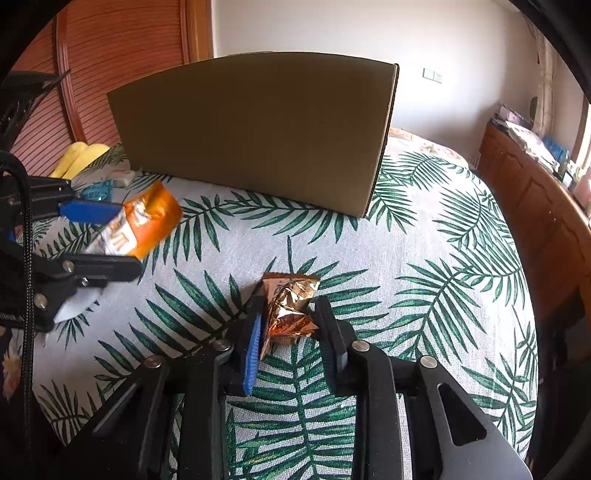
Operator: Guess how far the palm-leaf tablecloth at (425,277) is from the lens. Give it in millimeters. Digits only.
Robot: 140
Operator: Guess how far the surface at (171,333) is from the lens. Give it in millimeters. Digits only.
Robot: 113
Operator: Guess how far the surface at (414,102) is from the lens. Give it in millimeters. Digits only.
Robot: 1379
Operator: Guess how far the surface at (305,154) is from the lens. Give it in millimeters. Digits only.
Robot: 153
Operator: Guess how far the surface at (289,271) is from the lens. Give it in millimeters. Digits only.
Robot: 146
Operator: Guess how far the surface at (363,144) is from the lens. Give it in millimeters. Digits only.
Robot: 132
